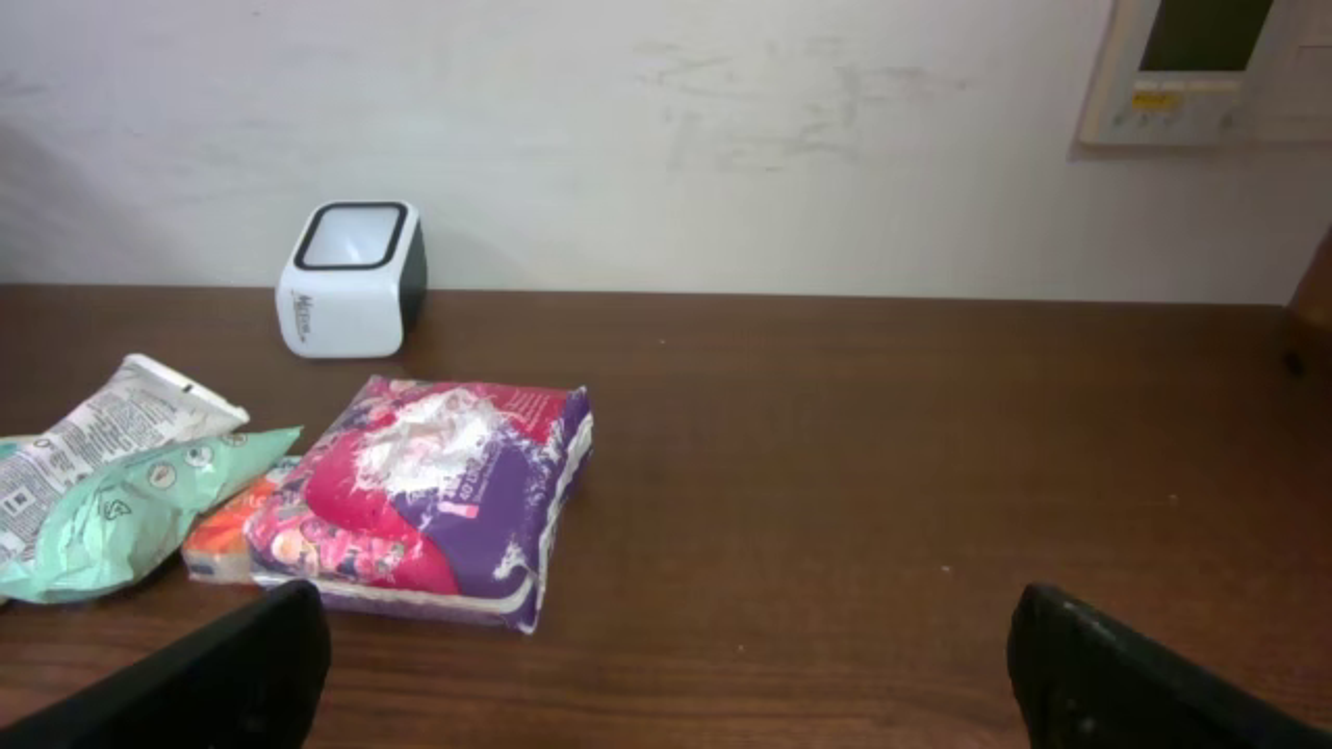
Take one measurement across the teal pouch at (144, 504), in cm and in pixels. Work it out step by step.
Real size ≈ 4.8 cm
Edge pixels: (112, 464), (178, 547)
Apparent size = sqrt((178 - 112)^2 + (547 - 464)^2) = 106 px
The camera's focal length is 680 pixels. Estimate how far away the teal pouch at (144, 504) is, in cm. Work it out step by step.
Depth = focal length * real size / apparent size = 680 * 4.8 / 106 = 30.8 cm
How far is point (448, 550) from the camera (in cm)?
27.0
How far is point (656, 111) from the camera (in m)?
0.55
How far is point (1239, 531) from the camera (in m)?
0.36
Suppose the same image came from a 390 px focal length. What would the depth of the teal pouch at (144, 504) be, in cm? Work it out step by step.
Depth = focal length * real size / apparent size = 390 * 4.8 / 106 = 17.7 cm
